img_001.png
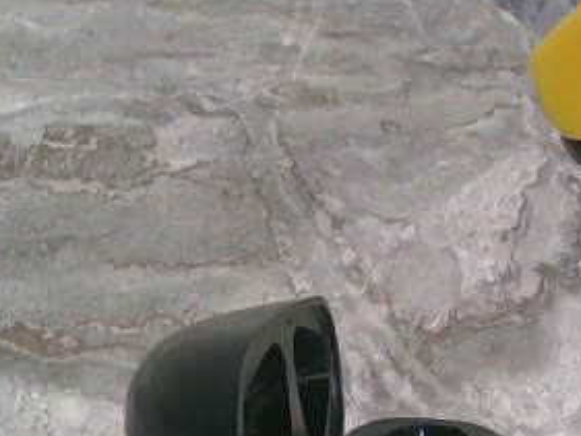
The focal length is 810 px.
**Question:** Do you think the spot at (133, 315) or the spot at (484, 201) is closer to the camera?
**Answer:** Out of the spot at (133, 315) and the spot at (484, 201), closest to the camera is the spot at (133, 315).

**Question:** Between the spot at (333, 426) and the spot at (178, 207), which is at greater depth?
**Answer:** Comparing how far the spot at (333, 426) and the spot at (178, 207) are from the camera, the farther is the spot at (178, 207).

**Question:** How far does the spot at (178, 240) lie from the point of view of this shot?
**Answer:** The scene depth at the spot at (178, 240) is 345 millimeters.

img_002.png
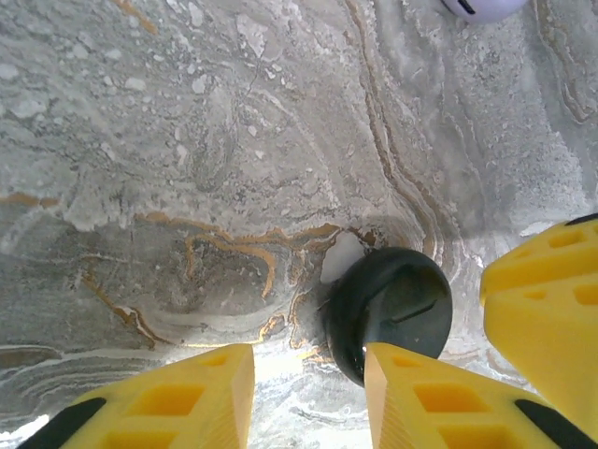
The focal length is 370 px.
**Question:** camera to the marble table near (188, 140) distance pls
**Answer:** Seen from the camera, the marble table near (188, 140) lies at a depth of 96 millimeters.

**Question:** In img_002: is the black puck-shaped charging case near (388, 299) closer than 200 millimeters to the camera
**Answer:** yes

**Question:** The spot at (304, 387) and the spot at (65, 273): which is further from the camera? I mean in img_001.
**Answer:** Of the spot at (304, 387) and the spot at (65, 273), the one sitting further away is the spot at (65, 273).

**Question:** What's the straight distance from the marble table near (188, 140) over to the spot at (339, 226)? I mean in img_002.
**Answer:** The direct distance between the marble table near (188, 140) and the spot at (339, 226) works out to 56 millimeters.

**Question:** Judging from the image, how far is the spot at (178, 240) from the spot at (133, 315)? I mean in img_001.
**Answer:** Going straight from the spot at (178, 240) to the spot at (133, 315) covers 47 millimeters.

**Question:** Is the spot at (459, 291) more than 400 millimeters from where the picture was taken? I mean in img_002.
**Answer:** no

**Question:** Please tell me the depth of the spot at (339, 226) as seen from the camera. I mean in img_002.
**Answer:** The spot at (339, 226) lies at roughly 125 millimeters from the camera.

